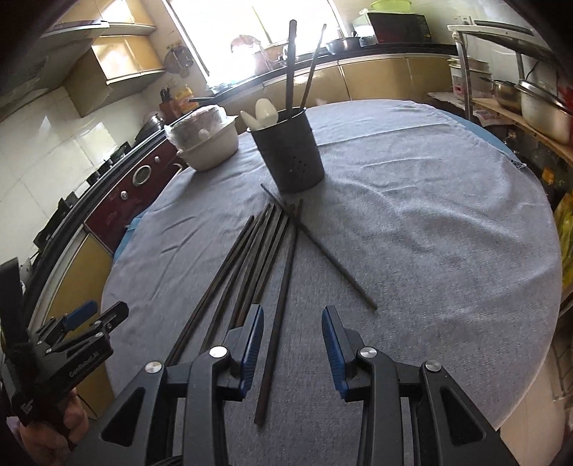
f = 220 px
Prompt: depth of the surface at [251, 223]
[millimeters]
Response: 287 mm

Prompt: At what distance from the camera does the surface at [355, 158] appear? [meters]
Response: 0.306 m

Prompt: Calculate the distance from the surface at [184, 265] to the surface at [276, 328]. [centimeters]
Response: 18.2 cm

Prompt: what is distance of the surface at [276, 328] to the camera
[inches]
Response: 6.9 in

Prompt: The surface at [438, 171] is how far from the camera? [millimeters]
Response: 225 mm

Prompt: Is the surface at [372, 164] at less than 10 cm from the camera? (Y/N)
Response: N

